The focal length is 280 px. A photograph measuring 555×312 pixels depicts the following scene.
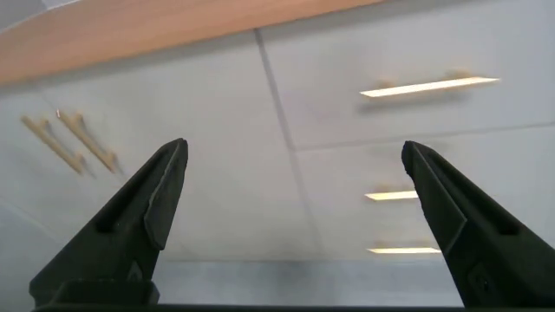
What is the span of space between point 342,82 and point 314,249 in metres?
0.501

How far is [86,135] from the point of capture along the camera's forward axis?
1.719 ft

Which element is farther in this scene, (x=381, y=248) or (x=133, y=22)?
(x=381, y=248)

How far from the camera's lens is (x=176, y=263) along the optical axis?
983 mm

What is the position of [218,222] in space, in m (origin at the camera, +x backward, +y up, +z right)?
(-0.707, -0.167, -0.143)

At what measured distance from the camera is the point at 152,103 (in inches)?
18.04

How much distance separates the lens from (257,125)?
18.69 inches

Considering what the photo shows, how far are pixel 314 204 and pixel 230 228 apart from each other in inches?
9.46

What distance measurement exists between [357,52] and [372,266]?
0.663m

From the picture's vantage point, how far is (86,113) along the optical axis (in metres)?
0.485

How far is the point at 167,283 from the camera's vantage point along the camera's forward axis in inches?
37.13

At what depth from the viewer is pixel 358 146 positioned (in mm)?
486

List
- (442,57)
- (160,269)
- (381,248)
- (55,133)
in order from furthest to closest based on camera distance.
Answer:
(160,269)
(381,248)
(55,133)
(442,57)

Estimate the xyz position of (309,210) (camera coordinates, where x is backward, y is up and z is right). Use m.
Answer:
(-0.635, -0.123, 0.073)

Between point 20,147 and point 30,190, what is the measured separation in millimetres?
166

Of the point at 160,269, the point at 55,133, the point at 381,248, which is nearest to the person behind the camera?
the point at 55,133

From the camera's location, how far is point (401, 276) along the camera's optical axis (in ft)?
2.563

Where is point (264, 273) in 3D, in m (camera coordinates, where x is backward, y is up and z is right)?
(-0.886, -0.370, -0.036)

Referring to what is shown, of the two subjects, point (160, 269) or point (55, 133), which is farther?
point (160, 269)

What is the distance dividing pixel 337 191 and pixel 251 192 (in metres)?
0.180

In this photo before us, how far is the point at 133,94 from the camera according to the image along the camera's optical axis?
1.469ft

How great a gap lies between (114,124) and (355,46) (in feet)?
1.374

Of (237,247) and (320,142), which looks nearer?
(320,142)
